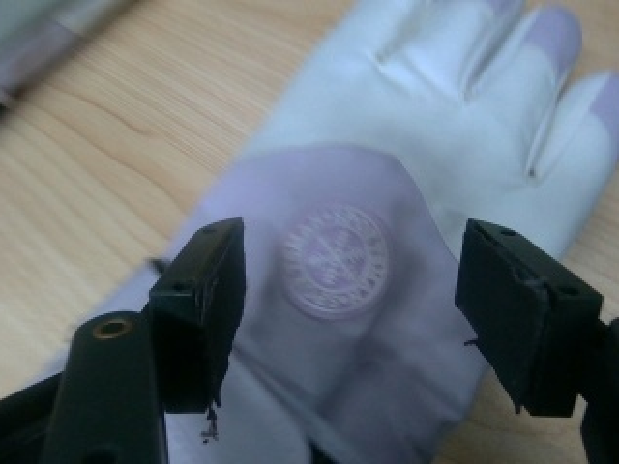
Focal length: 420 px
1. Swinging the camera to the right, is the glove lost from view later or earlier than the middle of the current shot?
later
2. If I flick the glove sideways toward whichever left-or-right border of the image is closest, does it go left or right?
right
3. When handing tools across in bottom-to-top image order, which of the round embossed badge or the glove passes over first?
the round embossed badge
